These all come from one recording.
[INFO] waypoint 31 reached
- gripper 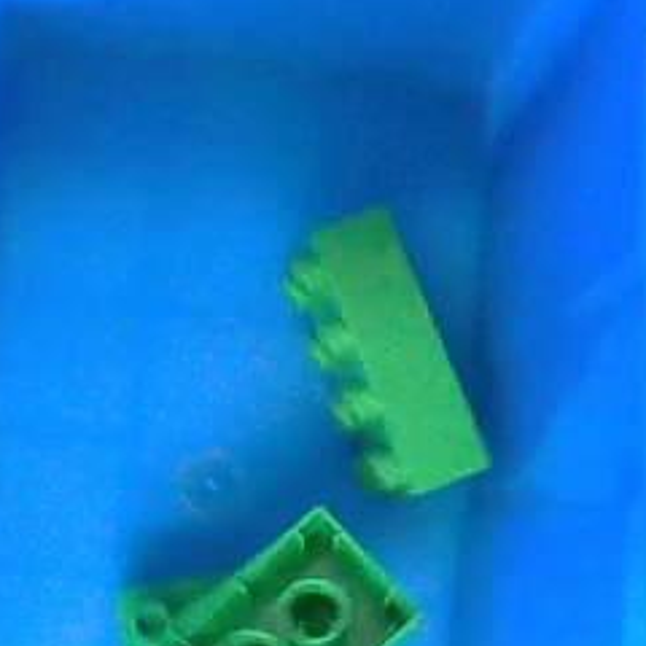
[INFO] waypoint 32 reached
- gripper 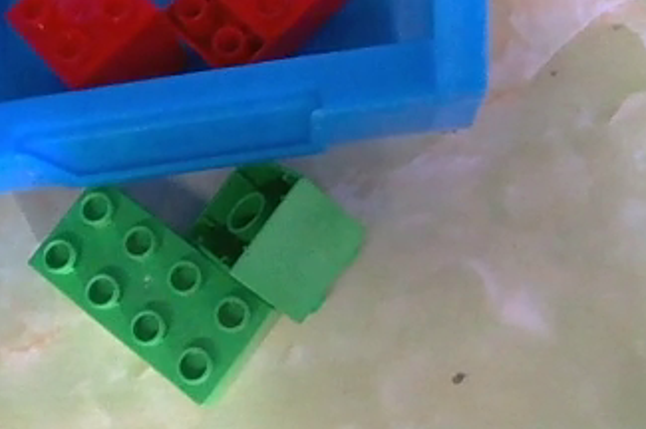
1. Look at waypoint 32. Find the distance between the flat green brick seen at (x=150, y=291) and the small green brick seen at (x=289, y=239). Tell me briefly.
Estimated: 4.1 cm.
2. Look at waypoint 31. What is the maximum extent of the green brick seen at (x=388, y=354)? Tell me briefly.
6.4 cm, roughly.
